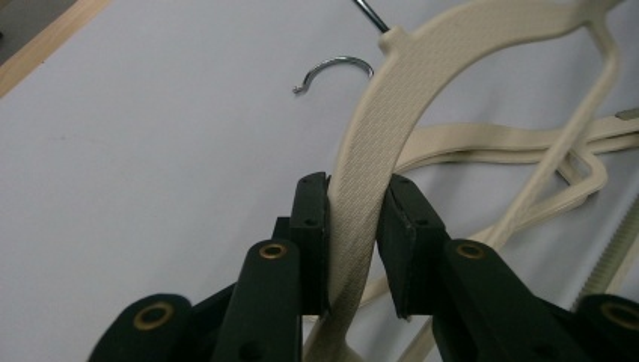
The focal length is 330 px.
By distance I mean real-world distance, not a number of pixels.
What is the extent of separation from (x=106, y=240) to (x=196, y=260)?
0.064m

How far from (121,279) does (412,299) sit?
6.79 inches

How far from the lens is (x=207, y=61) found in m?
0.254

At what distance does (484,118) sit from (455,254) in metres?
0.143

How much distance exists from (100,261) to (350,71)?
19.5 centimetres

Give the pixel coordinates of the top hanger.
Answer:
(392,98)

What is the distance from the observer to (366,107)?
8.1 cm

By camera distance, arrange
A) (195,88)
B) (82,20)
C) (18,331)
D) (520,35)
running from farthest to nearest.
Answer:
(82,20), (195,88), (18,331), (520,35)

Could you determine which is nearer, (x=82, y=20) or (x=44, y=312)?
(x=44, y=312)

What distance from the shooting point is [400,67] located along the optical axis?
0.264 ft

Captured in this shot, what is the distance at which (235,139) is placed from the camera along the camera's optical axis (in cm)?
21.3

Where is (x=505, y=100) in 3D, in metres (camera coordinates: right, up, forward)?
(0.108, 0.047, 0.189)

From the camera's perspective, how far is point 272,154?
203mm

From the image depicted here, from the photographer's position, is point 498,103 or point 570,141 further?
point 498,103

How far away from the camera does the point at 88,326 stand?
0.173 metres

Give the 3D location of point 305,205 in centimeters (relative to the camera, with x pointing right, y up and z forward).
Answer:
(-0.4, -0.6, 8.4)

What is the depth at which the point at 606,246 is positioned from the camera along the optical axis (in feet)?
0.478

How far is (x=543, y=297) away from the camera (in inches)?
5.56
